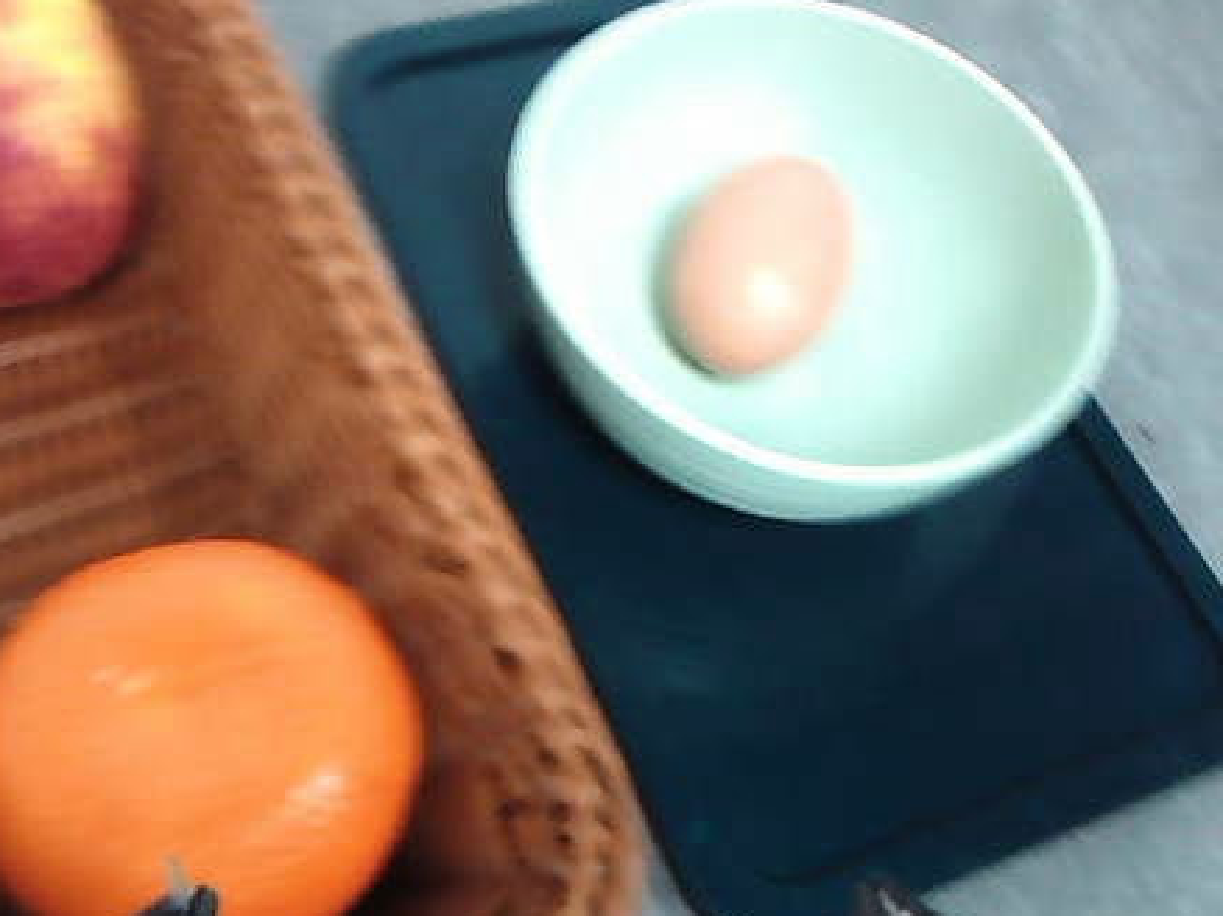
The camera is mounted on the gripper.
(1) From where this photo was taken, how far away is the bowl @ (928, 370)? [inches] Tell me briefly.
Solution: From where the picture was taken, the bowl @ (928, 370) is about 12.8 inches away.
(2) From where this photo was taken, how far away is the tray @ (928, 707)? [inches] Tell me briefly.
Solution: From where the picture was taken, the tray @ (928, 707) is about 12.0 inches away.
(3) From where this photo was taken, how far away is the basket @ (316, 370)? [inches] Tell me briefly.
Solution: From where the picture was taken, the basket @ (316, 370) is about 10.4 inches away.
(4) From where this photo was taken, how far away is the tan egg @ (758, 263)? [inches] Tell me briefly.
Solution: From where the picture was taken, the tan egg @ (758, 263) is about 12.5 inches away.
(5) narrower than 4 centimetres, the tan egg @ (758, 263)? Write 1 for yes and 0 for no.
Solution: 0
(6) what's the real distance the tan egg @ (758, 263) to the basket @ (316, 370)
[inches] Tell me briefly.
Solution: Between the tan egg @ (758, 263) and the basket @ (316, 370), the distance is 4.7 inches.
